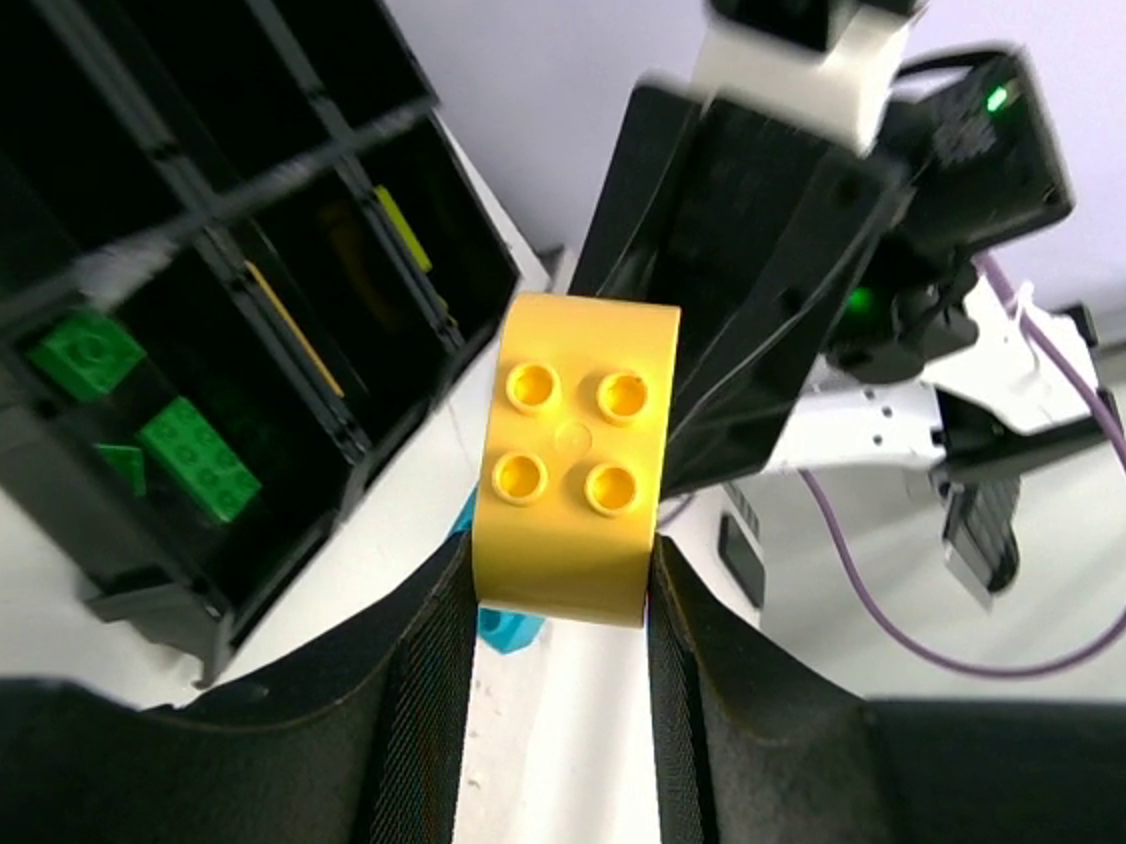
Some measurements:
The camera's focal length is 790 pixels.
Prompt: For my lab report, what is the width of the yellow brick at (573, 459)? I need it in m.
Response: 0.030 metres

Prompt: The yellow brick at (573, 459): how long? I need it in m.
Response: 0.057 metres

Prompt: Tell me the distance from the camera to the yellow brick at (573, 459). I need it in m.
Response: 0.132 metres

